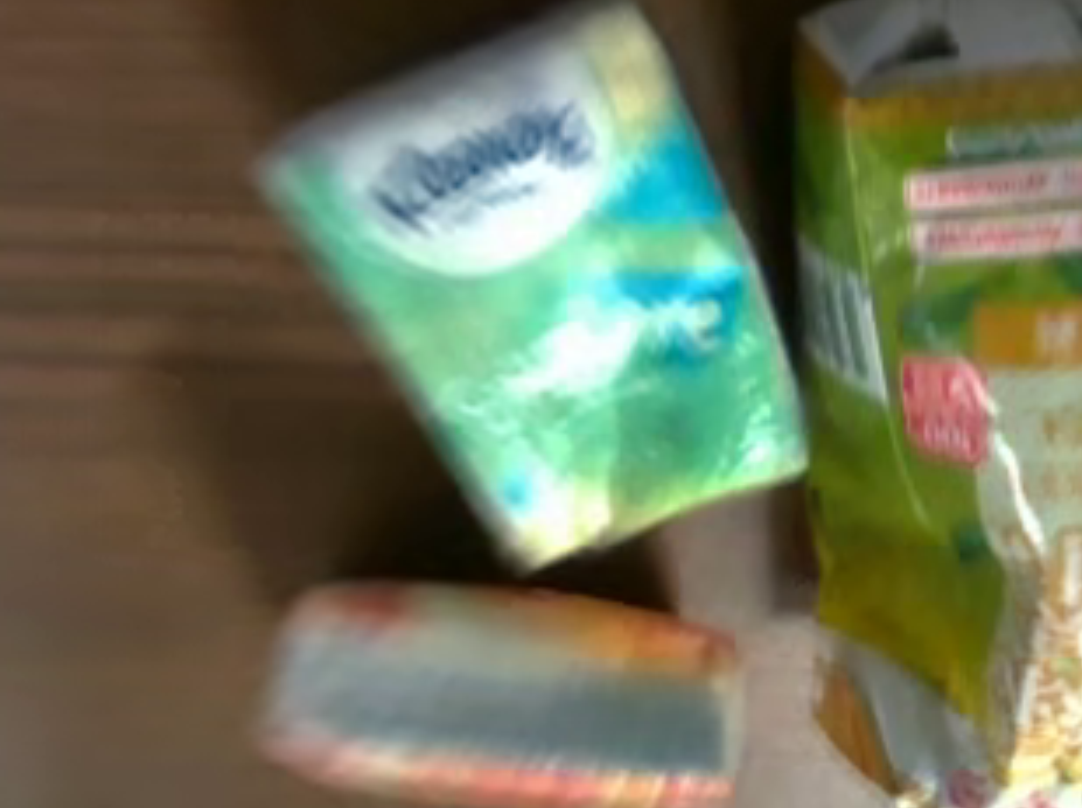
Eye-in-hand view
Planning a pinch grasp on the teal tissue pack: how wide is it? Write numbers in words.
Answer:
two inches
Give me the longest visible dimension of the teal tissue pack. Write numbers in words.
Answer:
three inches
What's the depth to the green packet at (x=1024, y=117)? Write numbers in words.
Answer:
six inches
